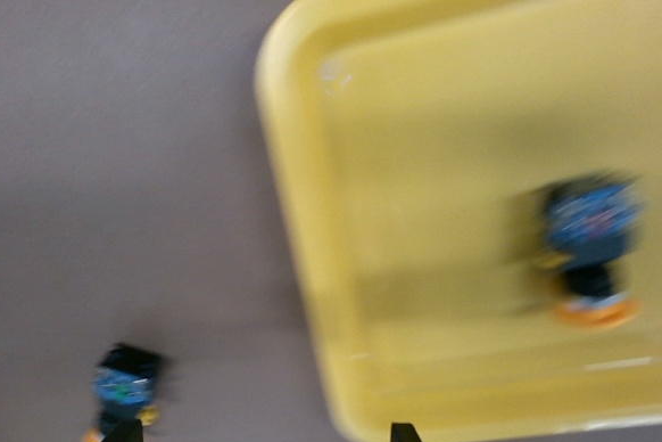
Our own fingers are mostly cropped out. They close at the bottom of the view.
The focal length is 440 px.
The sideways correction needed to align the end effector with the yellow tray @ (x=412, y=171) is 7.2 centimetres right.
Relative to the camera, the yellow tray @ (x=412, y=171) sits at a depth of 23.9 centimetres.
